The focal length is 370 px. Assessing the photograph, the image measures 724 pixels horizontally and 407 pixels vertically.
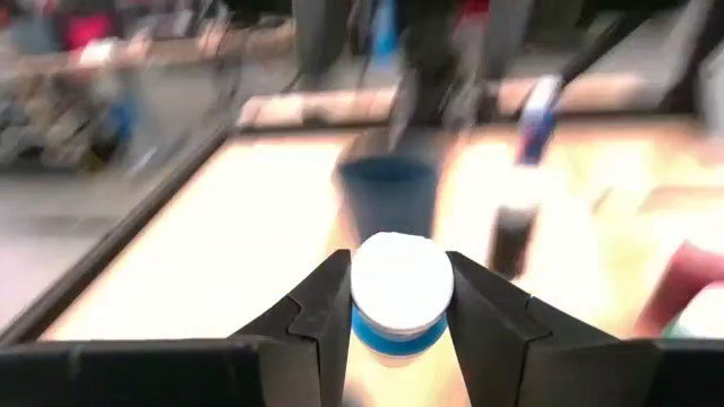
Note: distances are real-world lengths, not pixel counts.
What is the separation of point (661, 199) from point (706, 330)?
293 mm

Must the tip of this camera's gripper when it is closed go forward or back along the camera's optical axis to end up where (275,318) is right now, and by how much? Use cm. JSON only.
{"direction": "back", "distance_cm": 4.3}

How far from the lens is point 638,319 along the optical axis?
29.4 cm

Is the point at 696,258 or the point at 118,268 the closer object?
the point at 696,258

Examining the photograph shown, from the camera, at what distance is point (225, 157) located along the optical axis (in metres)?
0.643

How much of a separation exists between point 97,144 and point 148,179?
18.73 inches

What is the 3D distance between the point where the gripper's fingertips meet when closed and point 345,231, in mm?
326

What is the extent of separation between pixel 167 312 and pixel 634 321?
16.48 inches

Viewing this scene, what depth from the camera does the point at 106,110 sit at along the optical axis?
2596 mm

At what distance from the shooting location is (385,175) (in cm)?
31.2

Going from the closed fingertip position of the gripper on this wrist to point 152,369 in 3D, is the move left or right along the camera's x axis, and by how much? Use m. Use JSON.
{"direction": "left", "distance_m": 0.031}

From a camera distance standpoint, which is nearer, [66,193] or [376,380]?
[376,380]

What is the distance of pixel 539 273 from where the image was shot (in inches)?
13.64

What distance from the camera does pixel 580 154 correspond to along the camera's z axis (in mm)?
515

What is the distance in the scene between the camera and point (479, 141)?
58.1cm

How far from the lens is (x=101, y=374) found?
35 millimetres

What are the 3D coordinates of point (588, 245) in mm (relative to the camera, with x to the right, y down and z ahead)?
(226, 40, 367)

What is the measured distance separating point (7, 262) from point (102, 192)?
0.690 meters

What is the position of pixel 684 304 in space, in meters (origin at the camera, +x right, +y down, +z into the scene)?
(0.230, 0.070, 0.260)

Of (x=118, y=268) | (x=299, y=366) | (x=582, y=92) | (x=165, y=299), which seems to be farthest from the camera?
(x=582, y=92)

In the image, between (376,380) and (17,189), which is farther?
(17,189)

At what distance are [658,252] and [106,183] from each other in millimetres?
3157

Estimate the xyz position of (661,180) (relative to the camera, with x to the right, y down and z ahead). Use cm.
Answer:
(36.3, -3.2, 44.4)

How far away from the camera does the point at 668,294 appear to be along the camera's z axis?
10.78 inches

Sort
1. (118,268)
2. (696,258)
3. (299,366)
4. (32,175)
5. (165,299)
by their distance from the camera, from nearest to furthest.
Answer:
(299,366)
(696,258)
(165,299)
(118,268)
(32,175)

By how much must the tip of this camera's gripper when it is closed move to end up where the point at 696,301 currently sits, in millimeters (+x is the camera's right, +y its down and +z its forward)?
(169, 32, 86)

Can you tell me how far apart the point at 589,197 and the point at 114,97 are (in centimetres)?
308.6
